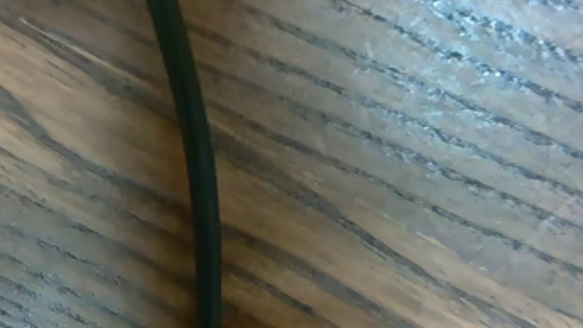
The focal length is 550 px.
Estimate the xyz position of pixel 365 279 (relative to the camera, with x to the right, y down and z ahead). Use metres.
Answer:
(0.012, 0.019, 0.091)

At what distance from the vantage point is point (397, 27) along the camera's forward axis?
0.278ft

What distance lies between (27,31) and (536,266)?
0.088 m

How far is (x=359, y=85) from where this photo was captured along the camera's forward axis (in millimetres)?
86

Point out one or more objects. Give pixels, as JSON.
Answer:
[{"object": "cable", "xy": [196, 183]}]

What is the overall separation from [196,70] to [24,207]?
0.035 metres

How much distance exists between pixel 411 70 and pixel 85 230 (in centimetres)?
5.6

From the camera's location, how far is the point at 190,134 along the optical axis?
0.273 feet

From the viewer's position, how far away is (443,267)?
0.092 meters

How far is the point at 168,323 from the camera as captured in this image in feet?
0.290

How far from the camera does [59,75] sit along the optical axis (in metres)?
0.081

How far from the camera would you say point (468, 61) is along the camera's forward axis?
8.7 cm

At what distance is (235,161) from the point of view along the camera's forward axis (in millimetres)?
85

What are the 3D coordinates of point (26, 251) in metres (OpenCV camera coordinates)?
(-0.044, 0.014, 0.085)

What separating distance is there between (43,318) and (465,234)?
0.233 ft
